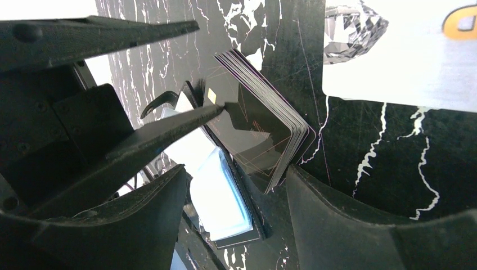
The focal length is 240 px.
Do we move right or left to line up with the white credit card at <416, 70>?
It's right for the white credit card at <416, 70>.
